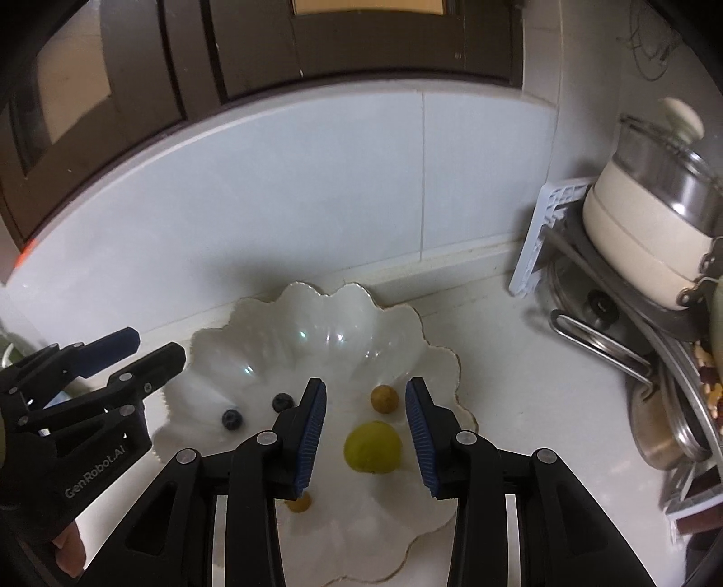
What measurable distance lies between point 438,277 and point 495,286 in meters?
0.09

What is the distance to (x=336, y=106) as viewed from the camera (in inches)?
7.01

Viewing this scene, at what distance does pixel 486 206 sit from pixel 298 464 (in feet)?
1.06

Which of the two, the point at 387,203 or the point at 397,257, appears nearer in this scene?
the point at 387,203

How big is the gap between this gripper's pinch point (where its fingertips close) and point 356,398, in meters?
0.15

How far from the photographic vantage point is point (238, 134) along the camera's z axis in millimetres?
171

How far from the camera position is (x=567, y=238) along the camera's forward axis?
0.727 ft

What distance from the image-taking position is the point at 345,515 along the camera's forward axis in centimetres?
19.0

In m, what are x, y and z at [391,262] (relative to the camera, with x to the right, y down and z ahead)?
(0.030, -0.055, 0.321)

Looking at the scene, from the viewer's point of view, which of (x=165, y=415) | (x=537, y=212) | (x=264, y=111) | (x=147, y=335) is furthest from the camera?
(x=147, y=335)

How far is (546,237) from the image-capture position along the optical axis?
0.25 meters

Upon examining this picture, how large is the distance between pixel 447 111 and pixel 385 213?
0.402 feet

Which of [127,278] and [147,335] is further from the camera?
[147,335]

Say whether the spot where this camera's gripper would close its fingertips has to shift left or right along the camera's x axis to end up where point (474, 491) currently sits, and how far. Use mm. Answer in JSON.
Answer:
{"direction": "right", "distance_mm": 26}

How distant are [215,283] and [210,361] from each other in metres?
0.08

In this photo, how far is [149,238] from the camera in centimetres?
20.3

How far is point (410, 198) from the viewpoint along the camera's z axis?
264mm

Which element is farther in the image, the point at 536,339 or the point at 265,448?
the point at 536,339

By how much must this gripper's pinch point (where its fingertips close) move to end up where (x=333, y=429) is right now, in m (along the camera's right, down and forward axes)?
(-0.032, 0.078, 0.120)

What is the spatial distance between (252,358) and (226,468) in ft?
0.77

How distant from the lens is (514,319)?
0.32 meters

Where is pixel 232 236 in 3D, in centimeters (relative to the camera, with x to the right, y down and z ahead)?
(-12.8, -7.0, 23.7)

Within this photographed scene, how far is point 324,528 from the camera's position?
7.12 inches

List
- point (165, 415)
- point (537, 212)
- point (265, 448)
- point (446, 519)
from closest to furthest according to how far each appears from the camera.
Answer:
point (265, 448), point (446, 519), point (165, 415), point (537, 212)

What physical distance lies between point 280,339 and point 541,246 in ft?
1.02

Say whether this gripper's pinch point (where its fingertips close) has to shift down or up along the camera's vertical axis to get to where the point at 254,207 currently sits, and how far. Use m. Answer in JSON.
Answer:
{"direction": "up", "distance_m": 0.129}

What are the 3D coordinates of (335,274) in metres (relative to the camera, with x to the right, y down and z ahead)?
(-0.035, -0.040, 0.309)
